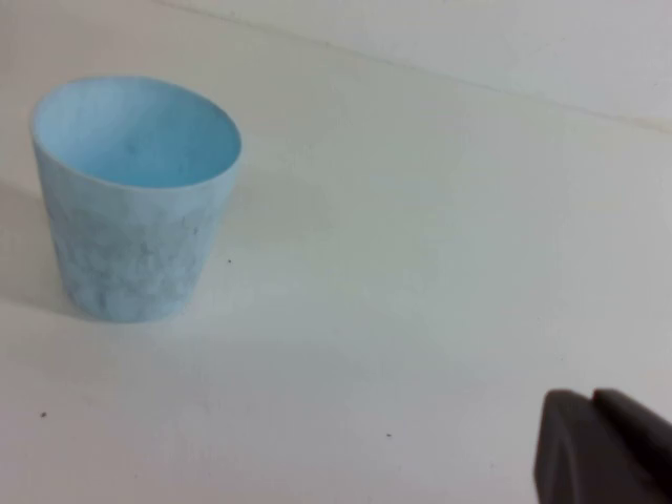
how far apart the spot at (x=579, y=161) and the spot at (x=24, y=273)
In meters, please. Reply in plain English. I get 0.414 m.
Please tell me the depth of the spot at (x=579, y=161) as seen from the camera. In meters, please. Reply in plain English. Depth: 0.509 m.
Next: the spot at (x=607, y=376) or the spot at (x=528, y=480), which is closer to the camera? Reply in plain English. The spot at (x=528, y=480) is nearer.
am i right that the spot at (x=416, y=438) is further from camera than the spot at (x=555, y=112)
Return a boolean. False
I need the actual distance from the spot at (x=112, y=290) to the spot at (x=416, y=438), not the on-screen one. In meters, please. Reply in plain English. Straight line: 0.143 m.
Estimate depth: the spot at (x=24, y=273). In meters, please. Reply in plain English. About 0.284 m.
